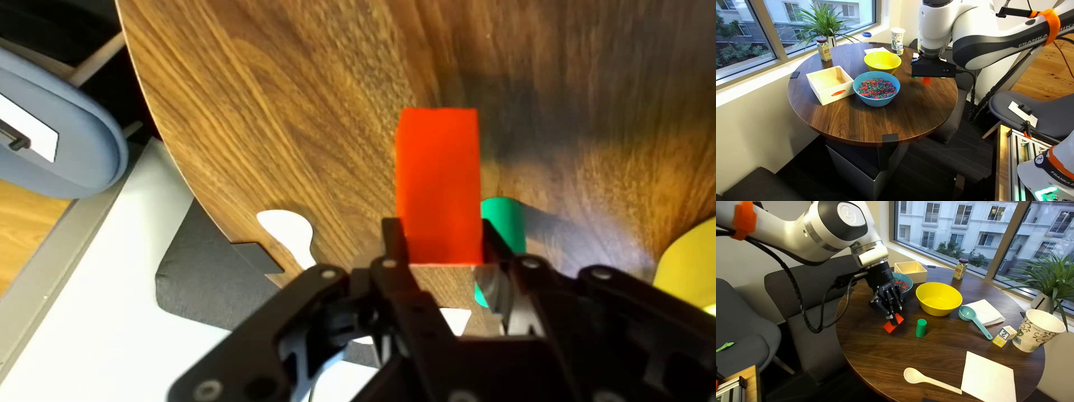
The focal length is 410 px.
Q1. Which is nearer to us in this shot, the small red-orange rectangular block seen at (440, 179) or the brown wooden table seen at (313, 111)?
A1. the small red-orange rectangular block

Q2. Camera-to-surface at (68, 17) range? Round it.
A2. 142 cm

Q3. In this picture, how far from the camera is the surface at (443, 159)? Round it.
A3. 16 cm

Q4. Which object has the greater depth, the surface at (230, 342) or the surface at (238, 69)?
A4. the surface at (238, 69)

